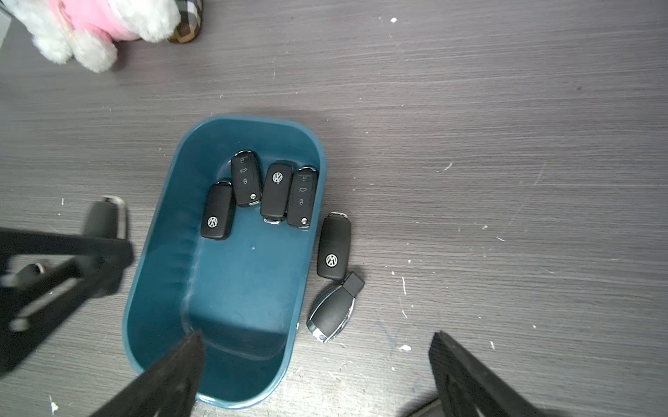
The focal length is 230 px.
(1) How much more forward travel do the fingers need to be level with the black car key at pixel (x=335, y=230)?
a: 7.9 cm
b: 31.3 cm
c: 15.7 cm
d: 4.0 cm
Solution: c
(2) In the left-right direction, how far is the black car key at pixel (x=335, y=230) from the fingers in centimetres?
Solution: Right 0.9 cm.
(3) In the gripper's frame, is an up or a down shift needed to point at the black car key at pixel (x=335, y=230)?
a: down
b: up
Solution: a
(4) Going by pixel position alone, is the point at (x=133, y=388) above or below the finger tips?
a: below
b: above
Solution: a
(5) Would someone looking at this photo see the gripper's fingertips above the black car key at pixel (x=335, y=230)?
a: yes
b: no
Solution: b
